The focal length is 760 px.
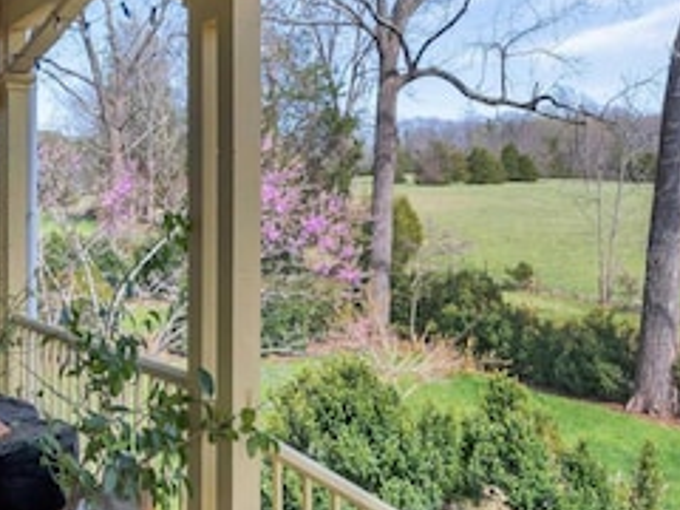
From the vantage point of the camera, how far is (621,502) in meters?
4.45

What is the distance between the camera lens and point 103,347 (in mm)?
2445

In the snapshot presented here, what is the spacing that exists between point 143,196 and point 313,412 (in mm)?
3255

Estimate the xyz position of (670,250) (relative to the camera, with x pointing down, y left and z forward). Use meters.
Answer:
(-0.05, -2.49, 6.44)

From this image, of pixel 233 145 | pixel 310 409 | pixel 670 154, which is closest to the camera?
pixel 233 145

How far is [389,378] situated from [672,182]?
8.91ft

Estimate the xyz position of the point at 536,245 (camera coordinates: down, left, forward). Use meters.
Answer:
(-0.10, -1.65, 7.06)

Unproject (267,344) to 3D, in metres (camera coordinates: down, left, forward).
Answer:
(0.83, 0.73, 7.12)

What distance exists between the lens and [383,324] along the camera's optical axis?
7091mm

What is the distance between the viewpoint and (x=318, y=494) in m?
4.15

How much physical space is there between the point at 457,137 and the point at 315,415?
4.12 meters

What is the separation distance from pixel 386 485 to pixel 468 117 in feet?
14.4

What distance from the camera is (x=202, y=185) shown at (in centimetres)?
246

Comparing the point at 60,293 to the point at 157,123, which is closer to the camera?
the point at 60,293

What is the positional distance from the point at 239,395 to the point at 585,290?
5091 millimetres

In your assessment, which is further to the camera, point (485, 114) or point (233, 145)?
point (485, 114)

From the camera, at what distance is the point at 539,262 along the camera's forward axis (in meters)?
7.02

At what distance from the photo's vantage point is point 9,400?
3.30m

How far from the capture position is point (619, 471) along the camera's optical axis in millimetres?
5987

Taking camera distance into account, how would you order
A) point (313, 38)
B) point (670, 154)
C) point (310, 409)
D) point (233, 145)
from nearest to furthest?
point (233, 145)
point (310, 409)
point (670, 154)
point (313, 38)

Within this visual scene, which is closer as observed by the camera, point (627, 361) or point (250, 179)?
point (250, 179)

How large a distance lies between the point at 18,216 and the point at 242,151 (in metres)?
2.35

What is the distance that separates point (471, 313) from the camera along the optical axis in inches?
279
